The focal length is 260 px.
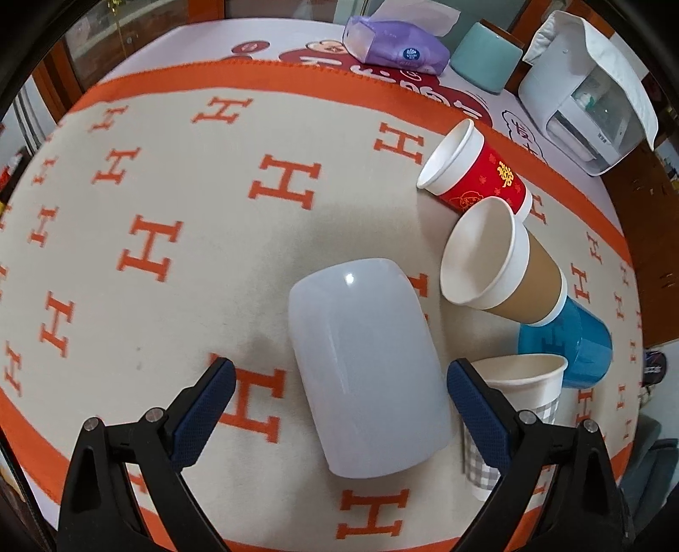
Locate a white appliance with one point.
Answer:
(585, 105)

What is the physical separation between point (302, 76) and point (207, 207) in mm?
199

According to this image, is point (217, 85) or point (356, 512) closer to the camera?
point (356, 512)

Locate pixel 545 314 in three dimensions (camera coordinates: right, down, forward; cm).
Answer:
(14.0, 1.8, 13.5)

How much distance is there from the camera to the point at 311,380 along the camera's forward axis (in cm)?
10.4

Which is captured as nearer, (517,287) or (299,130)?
(517,287)

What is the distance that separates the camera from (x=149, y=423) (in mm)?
58

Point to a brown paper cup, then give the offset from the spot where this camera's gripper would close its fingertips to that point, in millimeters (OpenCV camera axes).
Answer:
(500, 268), offset (85, -45, -14)

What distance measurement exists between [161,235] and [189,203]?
31 mm

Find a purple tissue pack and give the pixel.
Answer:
(395,43)

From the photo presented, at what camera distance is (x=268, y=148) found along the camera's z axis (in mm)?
180

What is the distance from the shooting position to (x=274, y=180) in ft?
0.564

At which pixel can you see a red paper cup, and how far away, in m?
[475, 178], 0.145 m

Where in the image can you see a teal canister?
(483, 59)

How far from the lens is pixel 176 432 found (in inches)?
2.35

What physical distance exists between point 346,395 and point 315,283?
4.6cm

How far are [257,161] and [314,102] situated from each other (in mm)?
99

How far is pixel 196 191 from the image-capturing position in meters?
0.159

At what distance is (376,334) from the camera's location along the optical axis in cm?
9.8

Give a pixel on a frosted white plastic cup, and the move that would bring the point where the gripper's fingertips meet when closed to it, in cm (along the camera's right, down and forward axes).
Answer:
(365, 370), offset (1.0, -0.4, -3.6)

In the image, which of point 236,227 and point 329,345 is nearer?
point 329,345

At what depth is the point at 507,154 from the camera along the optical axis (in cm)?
24.7

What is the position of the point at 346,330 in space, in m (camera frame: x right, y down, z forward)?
(0.003, 0.016, 0.099)
